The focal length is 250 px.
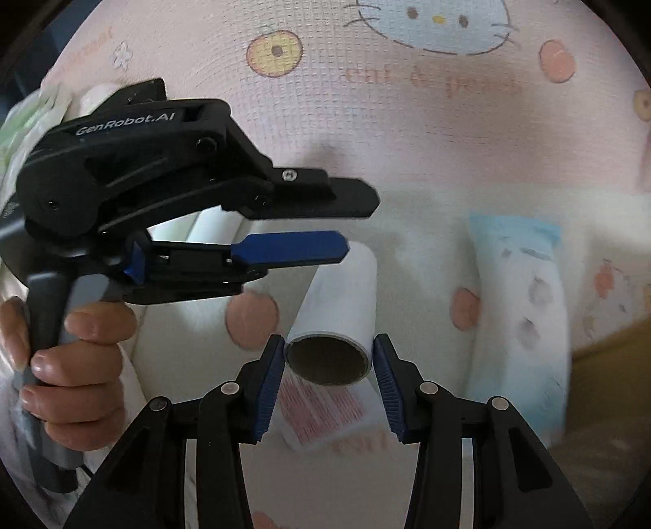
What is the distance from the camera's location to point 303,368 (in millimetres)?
124

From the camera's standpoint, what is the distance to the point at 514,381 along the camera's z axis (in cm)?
13.2

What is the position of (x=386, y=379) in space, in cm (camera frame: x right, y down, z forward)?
(2.3, 4.0, 8.9)

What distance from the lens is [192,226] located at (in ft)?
0.880

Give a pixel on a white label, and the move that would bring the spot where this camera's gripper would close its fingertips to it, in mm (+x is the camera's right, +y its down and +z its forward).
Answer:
[326,411], offset (-2, 78, 61)

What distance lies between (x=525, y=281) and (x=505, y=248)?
0.034 metres

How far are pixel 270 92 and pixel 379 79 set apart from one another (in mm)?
129

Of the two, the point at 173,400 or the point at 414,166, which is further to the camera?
the point at 414,166

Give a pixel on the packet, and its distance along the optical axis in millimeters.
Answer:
(521, 293), 155 millimeters

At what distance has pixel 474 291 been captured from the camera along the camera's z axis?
209mm

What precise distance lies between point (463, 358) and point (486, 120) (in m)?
0.278

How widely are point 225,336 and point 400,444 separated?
19.6 centimetres

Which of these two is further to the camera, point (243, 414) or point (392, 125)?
point (392, 125)

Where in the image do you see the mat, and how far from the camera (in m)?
(407, 134), 0.254 m

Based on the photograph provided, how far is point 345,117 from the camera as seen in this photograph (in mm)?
253

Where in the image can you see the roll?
(338, 313)

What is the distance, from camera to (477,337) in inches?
6.42

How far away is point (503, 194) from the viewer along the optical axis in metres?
0.240

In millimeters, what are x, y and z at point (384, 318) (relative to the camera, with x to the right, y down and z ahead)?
(51, 38, 219)

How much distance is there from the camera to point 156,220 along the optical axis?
2.80 inches

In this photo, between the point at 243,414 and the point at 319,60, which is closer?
the point at 243,414
